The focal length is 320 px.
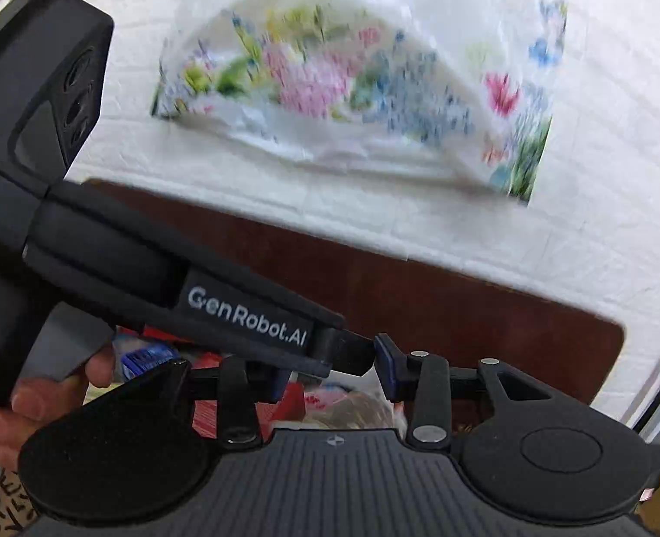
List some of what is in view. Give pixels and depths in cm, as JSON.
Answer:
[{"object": "flowered cloth", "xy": [348, 90], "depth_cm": 27.9}]

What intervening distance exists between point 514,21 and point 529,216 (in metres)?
0.227

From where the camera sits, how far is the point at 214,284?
0.198 feet

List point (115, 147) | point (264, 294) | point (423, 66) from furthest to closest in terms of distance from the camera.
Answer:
point (115, 147)
point (423, 66)
point (264, 294)

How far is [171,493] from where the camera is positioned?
38 mm

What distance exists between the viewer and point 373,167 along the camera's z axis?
32.4 cm

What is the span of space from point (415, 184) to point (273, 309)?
31.0 cm

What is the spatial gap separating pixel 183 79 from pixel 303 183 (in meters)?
0.184

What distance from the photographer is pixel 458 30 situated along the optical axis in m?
0.224

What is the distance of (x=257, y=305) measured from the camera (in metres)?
0.066

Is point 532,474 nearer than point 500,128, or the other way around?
point 532,474

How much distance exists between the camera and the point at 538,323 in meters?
0.332

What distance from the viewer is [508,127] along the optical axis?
25.2 centimetres

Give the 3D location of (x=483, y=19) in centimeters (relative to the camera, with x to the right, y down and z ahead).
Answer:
(15.1, -24.4, 22.0)

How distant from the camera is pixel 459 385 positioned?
8.6cm

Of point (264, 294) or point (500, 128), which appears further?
point (500, 128)

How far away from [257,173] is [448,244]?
237 millimetres

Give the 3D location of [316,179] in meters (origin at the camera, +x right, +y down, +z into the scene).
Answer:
(-0.015, -0.100, 0.356)
